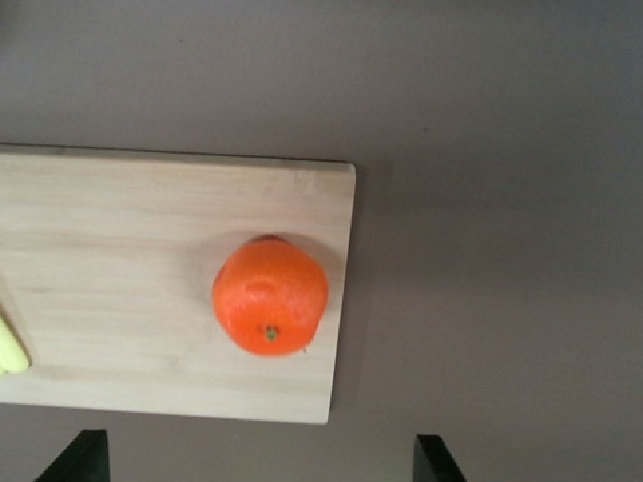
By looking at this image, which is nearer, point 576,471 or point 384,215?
point 384,215

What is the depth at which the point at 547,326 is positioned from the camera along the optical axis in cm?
40.4

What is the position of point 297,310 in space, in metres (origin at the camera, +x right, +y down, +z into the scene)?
(-0.014, 0.042, 0.308)

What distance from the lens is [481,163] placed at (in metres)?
0.33

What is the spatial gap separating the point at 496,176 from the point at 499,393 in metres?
0.20

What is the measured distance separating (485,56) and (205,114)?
0.17 metres

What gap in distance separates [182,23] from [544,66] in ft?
0.67

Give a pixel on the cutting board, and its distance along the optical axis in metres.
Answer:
(130,282), 0.362 metres

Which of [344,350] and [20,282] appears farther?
[344,350]

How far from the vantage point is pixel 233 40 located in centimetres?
29.2

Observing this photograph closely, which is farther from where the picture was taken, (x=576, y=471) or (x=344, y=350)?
(x=576, y=471)

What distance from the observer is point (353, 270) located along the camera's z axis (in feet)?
1.23

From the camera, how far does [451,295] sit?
38.8 cm

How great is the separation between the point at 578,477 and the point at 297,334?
37.0 cm

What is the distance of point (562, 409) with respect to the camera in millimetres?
454

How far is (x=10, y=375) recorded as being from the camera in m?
0.41

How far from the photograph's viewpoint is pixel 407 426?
1.530 ft

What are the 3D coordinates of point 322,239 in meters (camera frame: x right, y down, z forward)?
(0.001, -0.001, 0.345)
